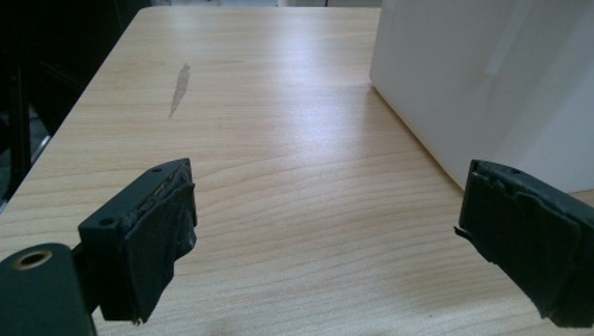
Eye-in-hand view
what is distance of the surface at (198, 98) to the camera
About 9.5 in from the camera.

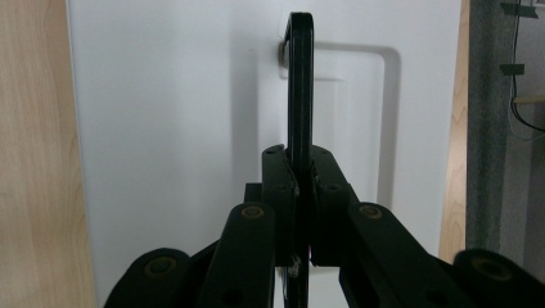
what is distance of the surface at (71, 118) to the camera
About 10.1 in from the camera.

